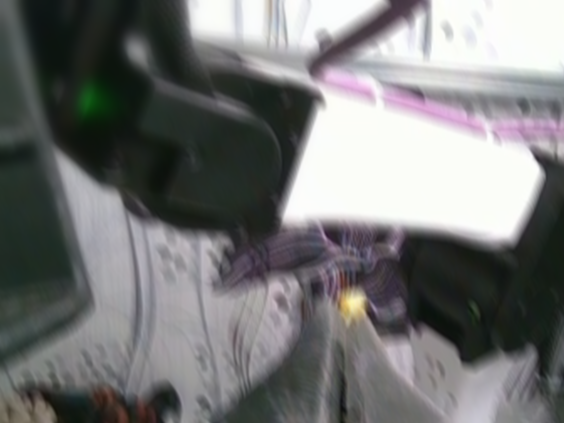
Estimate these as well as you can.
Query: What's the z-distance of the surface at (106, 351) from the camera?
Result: ~33.5 inches.
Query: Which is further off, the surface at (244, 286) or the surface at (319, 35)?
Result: The surface at (244, 286).
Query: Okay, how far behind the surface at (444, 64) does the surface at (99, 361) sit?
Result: ~6.3 inches.
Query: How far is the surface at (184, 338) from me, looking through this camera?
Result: ~33.2 inches.
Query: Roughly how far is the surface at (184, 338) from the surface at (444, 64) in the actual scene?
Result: ~18.1 inches.
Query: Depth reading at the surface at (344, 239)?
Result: ~31.0 inches.
